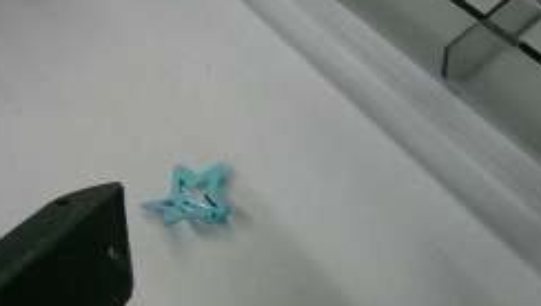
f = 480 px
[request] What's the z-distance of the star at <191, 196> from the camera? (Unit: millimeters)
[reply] 156 mm.
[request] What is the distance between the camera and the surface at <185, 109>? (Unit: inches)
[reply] 6.8 in.
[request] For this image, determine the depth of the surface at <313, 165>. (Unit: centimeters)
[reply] 15.1 cm.
